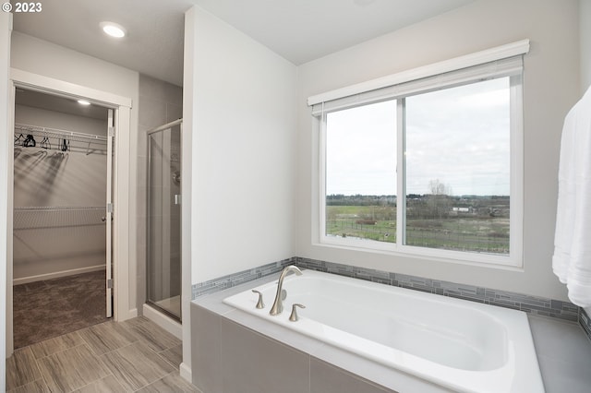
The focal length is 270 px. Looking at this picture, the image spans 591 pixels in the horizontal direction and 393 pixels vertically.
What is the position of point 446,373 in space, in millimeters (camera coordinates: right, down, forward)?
(596, 698, 1084)

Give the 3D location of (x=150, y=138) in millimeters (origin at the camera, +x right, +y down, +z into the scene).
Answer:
(-1534, -613, 2916)

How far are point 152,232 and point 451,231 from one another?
2.81 m

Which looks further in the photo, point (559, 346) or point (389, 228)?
point (389, 228)

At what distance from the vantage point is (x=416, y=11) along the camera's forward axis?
1.95m

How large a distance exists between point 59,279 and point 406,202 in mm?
4962

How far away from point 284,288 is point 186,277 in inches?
30.3

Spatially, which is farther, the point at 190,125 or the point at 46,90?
the point at 46,90

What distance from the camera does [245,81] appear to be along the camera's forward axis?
2252 mm

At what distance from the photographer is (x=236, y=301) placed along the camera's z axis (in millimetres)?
1816

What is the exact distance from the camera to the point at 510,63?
1722 millimetres

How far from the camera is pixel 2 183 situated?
4.51 ft

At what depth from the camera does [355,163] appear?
258cm

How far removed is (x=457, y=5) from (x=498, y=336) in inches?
83.4

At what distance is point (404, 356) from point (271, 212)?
159 cm

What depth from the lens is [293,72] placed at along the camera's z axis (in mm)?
2750

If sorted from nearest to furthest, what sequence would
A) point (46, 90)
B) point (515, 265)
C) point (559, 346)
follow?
point (559, 346) < point (515, 265) < point (46, 90)

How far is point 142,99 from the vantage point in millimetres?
2934

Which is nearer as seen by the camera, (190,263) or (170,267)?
(190,263)

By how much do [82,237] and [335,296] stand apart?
4.43m

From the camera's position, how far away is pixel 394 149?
2.32 metres

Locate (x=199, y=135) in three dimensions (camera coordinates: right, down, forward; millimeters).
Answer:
(-669, -430, 1923)

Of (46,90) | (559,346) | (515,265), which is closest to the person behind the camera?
(559,346)
